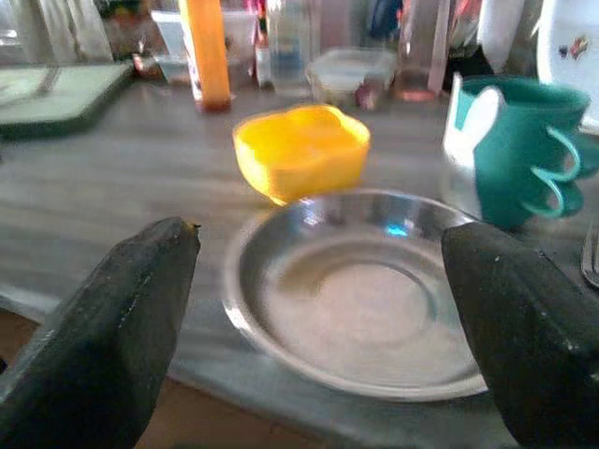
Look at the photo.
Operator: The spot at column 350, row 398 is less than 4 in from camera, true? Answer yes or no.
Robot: no
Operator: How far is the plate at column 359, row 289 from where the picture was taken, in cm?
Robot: 22.1 cm
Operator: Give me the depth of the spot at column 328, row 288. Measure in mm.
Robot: 220 mm
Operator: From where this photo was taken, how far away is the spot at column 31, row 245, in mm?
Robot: 284 mm
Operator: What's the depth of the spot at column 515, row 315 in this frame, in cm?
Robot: 6.7 cm
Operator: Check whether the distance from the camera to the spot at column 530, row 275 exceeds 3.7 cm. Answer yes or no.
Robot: yes
